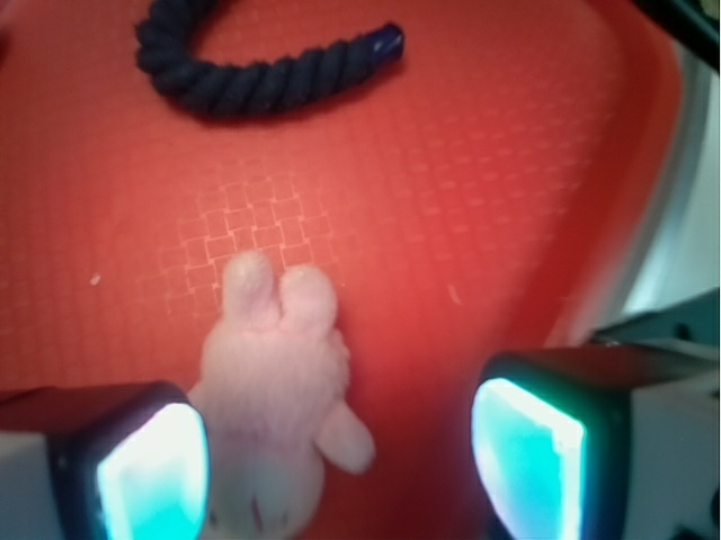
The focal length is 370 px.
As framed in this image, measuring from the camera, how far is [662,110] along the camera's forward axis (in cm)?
12.9

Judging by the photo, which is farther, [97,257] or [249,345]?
[97,257]

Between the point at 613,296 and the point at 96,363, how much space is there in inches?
6.88

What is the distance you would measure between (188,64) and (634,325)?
172mm

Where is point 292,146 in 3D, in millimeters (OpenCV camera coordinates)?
(-18, -46, 133)

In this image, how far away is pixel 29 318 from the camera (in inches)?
4.83

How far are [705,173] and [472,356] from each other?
0.13 m

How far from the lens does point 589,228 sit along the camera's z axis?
0.405ft

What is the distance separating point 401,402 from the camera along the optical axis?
0.398 feet

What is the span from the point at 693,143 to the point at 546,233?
3.21 inches

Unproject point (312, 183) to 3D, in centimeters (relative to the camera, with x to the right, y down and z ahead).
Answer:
(-1.1, -3.2, 13.2)

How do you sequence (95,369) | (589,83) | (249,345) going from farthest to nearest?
(589,83) > (95,369) > (249,345)

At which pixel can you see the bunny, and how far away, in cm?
(275,415), 9.3 cm

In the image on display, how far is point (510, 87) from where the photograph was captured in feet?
0.46

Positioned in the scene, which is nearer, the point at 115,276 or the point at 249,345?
the point at 249,345

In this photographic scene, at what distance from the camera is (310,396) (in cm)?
9.6

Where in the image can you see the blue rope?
(254,73)

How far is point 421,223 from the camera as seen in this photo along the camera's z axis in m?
0.13

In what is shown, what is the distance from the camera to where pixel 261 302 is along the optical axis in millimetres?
102
